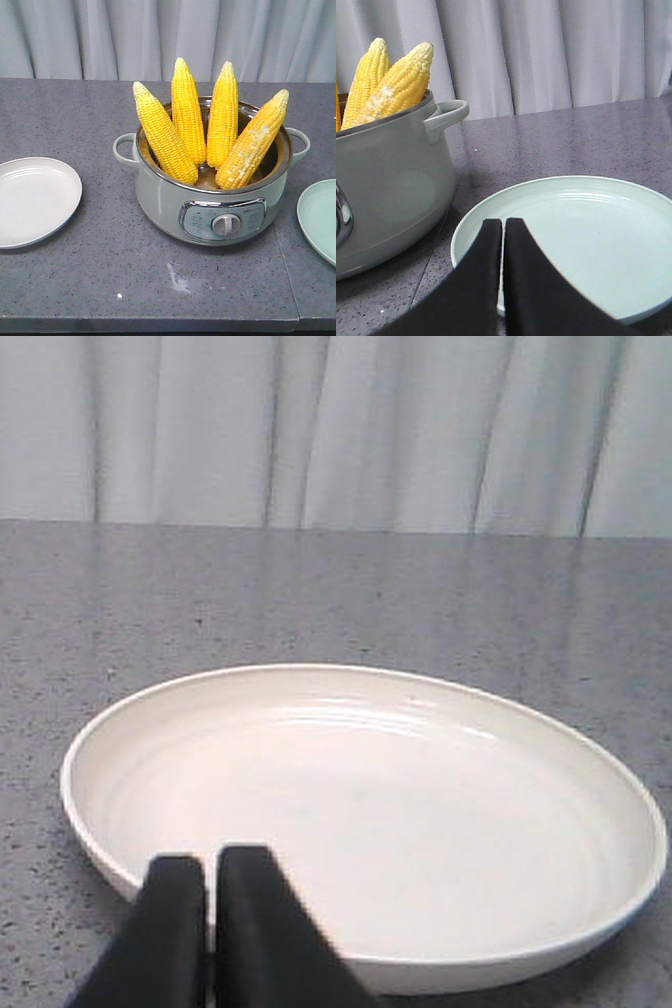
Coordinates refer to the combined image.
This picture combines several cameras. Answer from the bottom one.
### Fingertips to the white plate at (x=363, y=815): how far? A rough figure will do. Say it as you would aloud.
twenty-six centimetres

